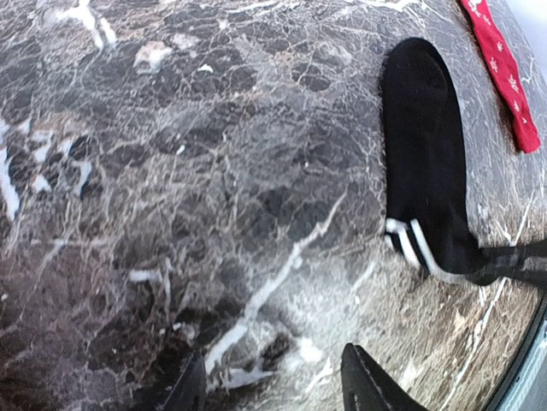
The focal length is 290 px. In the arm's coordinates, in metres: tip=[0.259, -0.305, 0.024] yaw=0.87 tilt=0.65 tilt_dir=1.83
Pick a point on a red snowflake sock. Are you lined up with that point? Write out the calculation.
Red snowflake sock: at (502, 64)
Where the gripper would land if it went straight down: (258, 349)
Gap right in the picture ≈ 0.265 m
Gap up in the picture ≈ 0.207 m
Picture right, in the arm's axes = (cos(yaw), sin(yaw)) = (cos(0.87), sin(0.87)) = (0.645, 0.764)
Picture up, in the arm's axes = (-sin(yaw), cos(yaw)) = (-0.764, 0.645)
Move = gap right × picture right + gap up × picture up = 0.265 × (0.645, 0.764) + 0.207 × (-0.764, 0.645) = (0.013, 0.336) m
Target = tip + move = (0.259, -0.305) + (0.013, 0.336) = (0.272, 0.031) m
Distance to move = √(0.013² + 0.336²) = 0.336 m
Lined up (within 0.02 m)? 0.336 ≥ 0.02, so no
